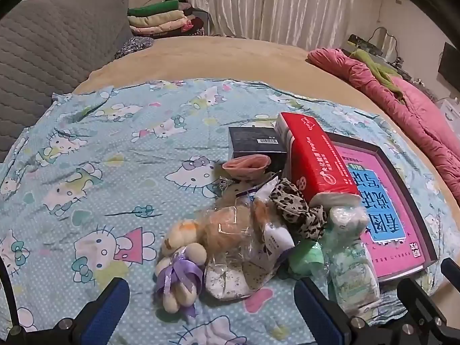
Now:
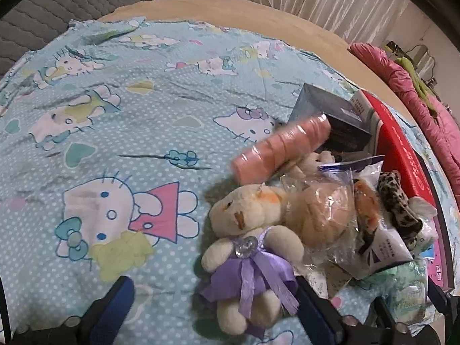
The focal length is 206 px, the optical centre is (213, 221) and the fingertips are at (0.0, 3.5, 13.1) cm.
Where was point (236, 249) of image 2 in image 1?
[170, 261]
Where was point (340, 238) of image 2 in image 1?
[240, 243]
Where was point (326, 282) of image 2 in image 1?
[243, 276]
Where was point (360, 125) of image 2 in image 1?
[276, 148]
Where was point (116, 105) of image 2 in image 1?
[100, 177]
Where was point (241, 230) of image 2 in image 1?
[171, 250]
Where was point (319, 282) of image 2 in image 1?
[236, 277]
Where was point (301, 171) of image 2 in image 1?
[221, 202]
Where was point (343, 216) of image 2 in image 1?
[233, 228]
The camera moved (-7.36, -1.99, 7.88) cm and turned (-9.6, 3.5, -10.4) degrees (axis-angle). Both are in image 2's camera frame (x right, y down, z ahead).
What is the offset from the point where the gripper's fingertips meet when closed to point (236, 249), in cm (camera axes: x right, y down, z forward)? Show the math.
In image 1: (170, 261)
Lens distortion: small
Corrected for the turn = (170, 261) rotated by (9.6, -3.5, 10.4) degrees = (154, 217)
Disparity in x = 154 - 236 = -82 px
Pixels from centre = 154 - 213 = -59 px
Depth = (focal length * move right - pixels from centre * move ahead) / disparity = (206 * (-7.36) - (-59) * 7.88) / (-82) = (-1516.16 - (-464.92)) / (-82) = -1051.24 / (-82) = 12.8 cm
Right of the camera = (x - centre x) * depth / focal length = (236 - 213) * 12.8 / 206 = 1.4 cm
Down from the camera = (y - centre y) * depth / focal length = (249 - 221) * 12.8 / 206 = 1.7 cm
Offset = (right, down, depth) - fingertips = (1.4, 1.7, 12.8) - (0.0, 3.5, 13.1) = (1.4, -1.8, -0.3) cm
If I closed now, would that point be between the fingertips? maybe
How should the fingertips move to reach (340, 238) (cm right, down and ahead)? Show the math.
In image 1: (240, 243)
Lens distortion: too large to triangulate
Depth by eye ~ 11.4 cm
Right of the camera ~ 8.1 cm
Down from the camera ~ 1.1 cm
Offset = (right, down, depth) - fingertips = (8.1, 1.1, 11.4) - (0.0, 3.5, 13.1) = (8.1, -2.4, -1.7) cm
If I closed now, would that point be between the fingertips? no
